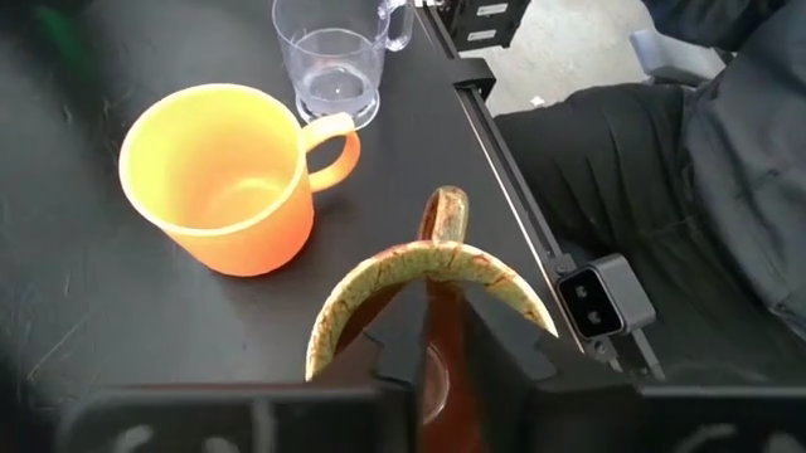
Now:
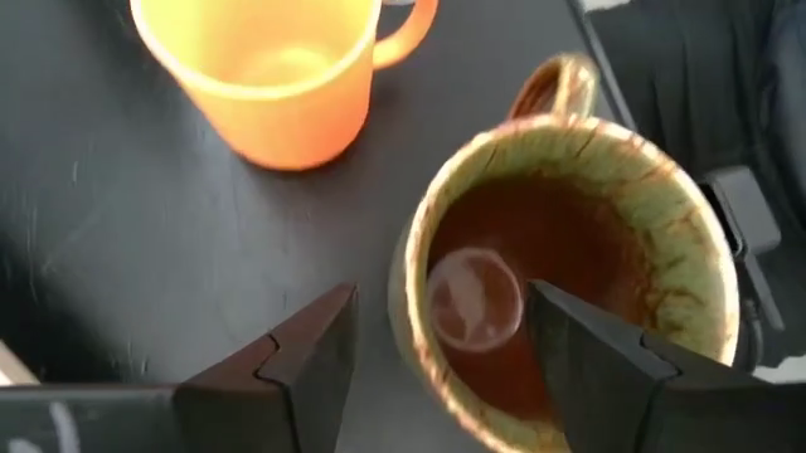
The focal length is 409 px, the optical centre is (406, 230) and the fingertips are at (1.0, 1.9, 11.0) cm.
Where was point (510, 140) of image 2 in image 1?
[391, 260]
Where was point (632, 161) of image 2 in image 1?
[487, 270]
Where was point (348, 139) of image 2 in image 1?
[300, 245]
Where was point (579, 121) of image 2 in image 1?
[442, 243]
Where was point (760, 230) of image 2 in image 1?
[636, 309]
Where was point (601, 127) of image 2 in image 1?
[459, 247]
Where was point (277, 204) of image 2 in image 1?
[242, 304]
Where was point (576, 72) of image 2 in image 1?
[449, 202]
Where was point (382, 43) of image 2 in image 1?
[316, 173]
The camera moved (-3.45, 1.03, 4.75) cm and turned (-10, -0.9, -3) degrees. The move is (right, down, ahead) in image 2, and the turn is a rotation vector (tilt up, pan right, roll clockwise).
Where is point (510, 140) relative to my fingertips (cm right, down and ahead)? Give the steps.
Same point in image 1: (391, 260)
Lens distortion: small
With the camera's turn undone = (391, 260) rotated by (10, 0.9, 3) degrees = (398, 188)
Shift in x = 398 − 510 = -112 px
Pixels from centre = 398 − 406 = -8 px
Depth = (focal length × move right − pixels from centre × move ahead) ÷ shift = (409 × (-3.45) − (-8) × 4.75) ÷ (-112) = (-1411.05 − (-38)) ÷ (-112) = -1373.05 ÷ (-112) = 12.3 cm
Right of the camera = (x − centre x) × depth ÷ focal length = (510 − 406) × 12.3 ÷ 409 = 3.1 cm
Down from the camera = (y − centre y) × depth ÷ focal length = (140 − 230) × 12.3 ÷ 409 = -2.7 cm
Offset = (right, down, depth) − fingertips = (3.1, -2.7, 12.3) − (1.0, 1.9, 11.0) = (2.1, -4.6, 1.3) cm
Is that point where the fingertips would close? no
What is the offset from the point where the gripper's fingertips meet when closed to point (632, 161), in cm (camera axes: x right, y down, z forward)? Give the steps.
Same point in image 1: (487, 270)
Lens distortion: small
With the camera's turn undone = (487, 270) rotated by (10, 0.9, 3) degrees = (493, 203)
Shift in x = 493 − 632 = -139 px
Pixels from centre = 493 − 406 = 87 px
Depth = (focal length × move right − pixels from centre × move ahead) ÷ shift = (409 × (-3.45) − 87 × 4.75) ÷ (-139) = (-1411.05 − 413.25) ÷ (-139) = -1824.3 ÷ (-139) = 13.1 cm
Right of the camera = (x − centre x) × depth ÷ focal length = (632 − 406) × 13.1 ÷ 409 = 7.2 cm
Down from the camera = (y − centre y) × depth ÷ focal length = (161 − 230) × 13.1 ÷ 409 = -2.2 cm
Offset = (right, down, depth) − fingertips = (7.2, -2.2, 13.1) − (1.0, 1.9, 11.0) = (6.2, -4.1, 2.1) cm
Is that point where the fingertips would close? no
